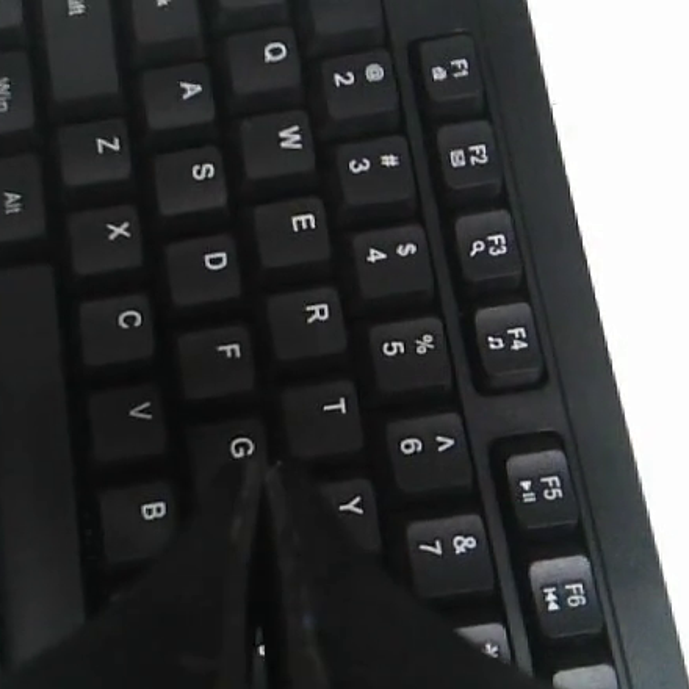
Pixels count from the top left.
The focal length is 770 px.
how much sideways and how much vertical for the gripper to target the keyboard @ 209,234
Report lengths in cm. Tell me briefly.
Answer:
1.0 centimeters left and 4.0 centimeters up.
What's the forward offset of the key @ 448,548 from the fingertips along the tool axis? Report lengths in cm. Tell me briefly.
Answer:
1.9 centimeters forward.
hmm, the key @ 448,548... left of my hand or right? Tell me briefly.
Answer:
Looks like right.
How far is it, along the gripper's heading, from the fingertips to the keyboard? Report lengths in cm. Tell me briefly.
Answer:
Roughly 5.4 centimeters.
